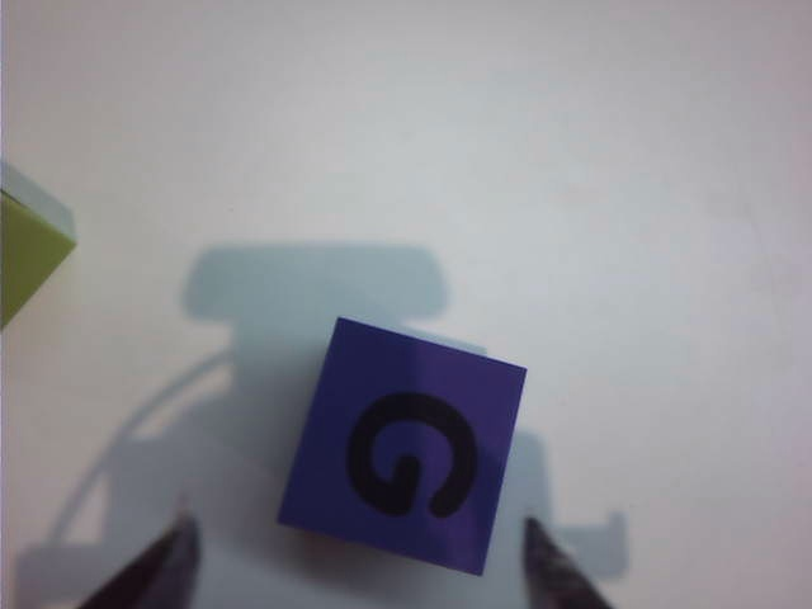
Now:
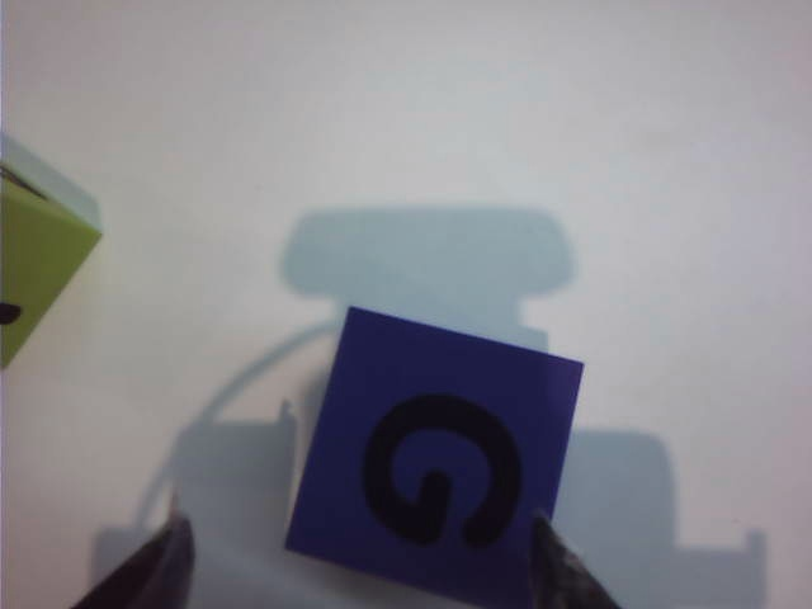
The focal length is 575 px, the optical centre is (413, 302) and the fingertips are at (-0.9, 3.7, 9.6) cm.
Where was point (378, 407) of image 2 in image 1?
[361, 402]
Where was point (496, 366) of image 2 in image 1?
[459, 369]
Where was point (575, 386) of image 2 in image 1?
[519, 387]
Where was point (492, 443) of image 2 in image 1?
[455, 433]
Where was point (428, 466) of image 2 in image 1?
[402, 451]
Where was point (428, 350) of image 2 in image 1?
[404, 355]
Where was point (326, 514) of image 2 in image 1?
[315, 492]
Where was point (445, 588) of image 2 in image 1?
[414, 552]
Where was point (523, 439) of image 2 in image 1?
[479, 430]
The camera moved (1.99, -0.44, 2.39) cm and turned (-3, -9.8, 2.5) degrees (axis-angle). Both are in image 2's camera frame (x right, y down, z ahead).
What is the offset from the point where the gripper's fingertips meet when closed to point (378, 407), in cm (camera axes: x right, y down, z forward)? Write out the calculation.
Same point in image 1: (361, 402)
Lens distortion: small
Corrected for the turn = (361, 402) rotated by (3, 9.8, -2.5) degrees = (463, 371)
Disparity in x = 463 - 378 = 85 px
Pixels from centre = 463 - 413 = 50 px
Depth = (focal length · move right - pixels from centre · move ahead) / disparity = (575 · 1.99 - 50 · 2.39) / 85 = (1144.25 - 119.5) / 85 = 1024.75 / 85 = 12.1 cm
Right of the camera = (x - centre x) · depth / focal length = (378 - 413) · 12.1 / 575 = -0.7 cm
Down from the camera = (y - centre y) · depth / focal length = (407 - 302) · 12.1 / 575 = 2.2 cm
From the fingertips = (right, down, depth) - fingertips = (-0.7, 2.2, 12.1) - (-0.9, 3.7, 9.6) = (0.2, -1.5, 2.5) cm
Is that point where the fingertips would close? no
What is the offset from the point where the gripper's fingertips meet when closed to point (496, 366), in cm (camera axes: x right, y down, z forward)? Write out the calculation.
Same point in image 1: (459, 369)
Lens distortion: small
Corrected for the turn = (459, 369) rotated by (3, 9.8, -2.5) degrees = (562, 336)
Disparity in x = 562 - 496 = 66 px
Pixels from centre = 562 - 413 = 149 px
Depth = (focal length · move right - pixels from centre · move ahead) / disparity = (575 · 1.99 - 149 · 2.39) / 66 = (1144.25 - 356.11) / 66 = 788.14 / 66 = 11.9 cm
Right of the camera = (x - centre x) · depth / focal length = (496 - 413) · 11.9 / 575 = 1.7 cm
Down from the camera = (y - centre y) · depth / focal length = (366 - 302) · 11.9 / 575 = 1.3 cm
From the fingertips = (right, down, depth) - fingertips = (1.7, 1.3, 11.9) - (-0.9, 3.7, 9.6) = (2.6, -2.4, 2.3) cm
Is that point where the fingertips would close? no
